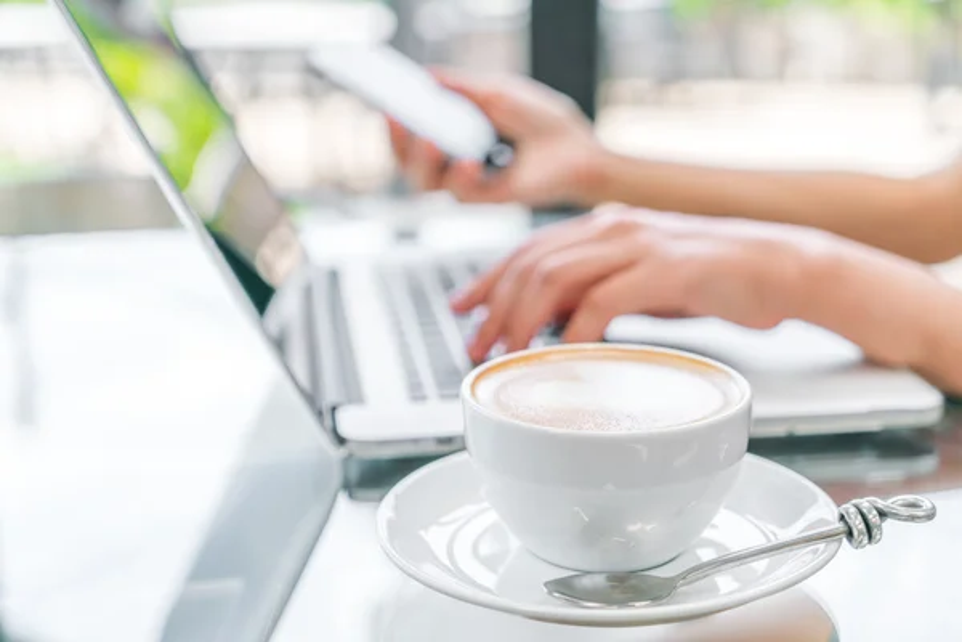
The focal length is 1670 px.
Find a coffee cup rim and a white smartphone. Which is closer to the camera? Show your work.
Coffee cup rim: at (605, 435), depth ≈ 50.6 cm
White smartphone: at (414, 100), depth ≈ 92.8 cm
Comparison: 50.6 < 92.8
Closer to the camera: coffee cup rim
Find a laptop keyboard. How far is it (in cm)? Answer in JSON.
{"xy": [435, 325], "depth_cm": 77.4}
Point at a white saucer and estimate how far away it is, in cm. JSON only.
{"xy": [515, 578], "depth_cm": 53.0}
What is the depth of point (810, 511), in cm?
55.0
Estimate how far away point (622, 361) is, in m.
0.580
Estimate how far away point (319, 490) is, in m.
0.624
